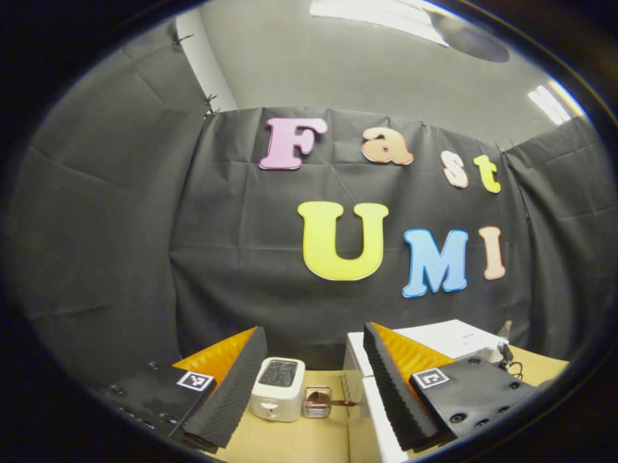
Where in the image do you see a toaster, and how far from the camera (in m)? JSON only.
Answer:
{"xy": [277, 389], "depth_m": 0.352}

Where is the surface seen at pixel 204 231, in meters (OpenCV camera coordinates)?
(-0.409, 0.000, 0.732)

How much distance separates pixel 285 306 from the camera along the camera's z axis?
69.2 cm

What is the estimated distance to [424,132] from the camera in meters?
0.899

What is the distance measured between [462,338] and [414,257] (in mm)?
434

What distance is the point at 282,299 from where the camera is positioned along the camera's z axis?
69.9 centimetres

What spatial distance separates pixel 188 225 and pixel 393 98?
2.360 m

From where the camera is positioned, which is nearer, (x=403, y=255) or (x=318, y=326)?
(x=318, y=326)

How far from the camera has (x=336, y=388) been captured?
51.6 cm

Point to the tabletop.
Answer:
(292, 440)

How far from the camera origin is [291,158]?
856mm

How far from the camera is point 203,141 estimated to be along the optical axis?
82.4cm

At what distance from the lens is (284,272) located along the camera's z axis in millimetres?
721

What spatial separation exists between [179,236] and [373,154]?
3.062ft

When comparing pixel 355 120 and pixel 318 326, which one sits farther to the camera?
pixel 355 120

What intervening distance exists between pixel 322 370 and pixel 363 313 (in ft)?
1.043

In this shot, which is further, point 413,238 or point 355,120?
point 355,120

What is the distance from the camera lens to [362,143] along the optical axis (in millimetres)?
875

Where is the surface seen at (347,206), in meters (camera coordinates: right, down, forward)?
(0.157, -0.117, 0.813)
